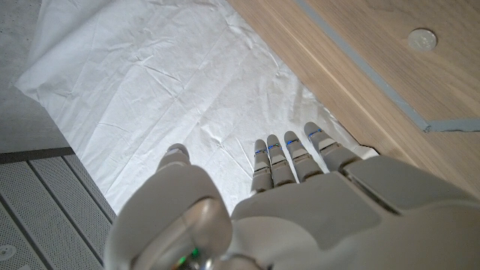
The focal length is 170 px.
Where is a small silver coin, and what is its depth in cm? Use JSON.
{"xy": [421, 39], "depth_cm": 15.9}
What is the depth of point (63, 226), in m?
1.104
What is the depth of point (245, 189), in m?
0.557
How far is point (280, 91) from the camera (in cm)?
52.9
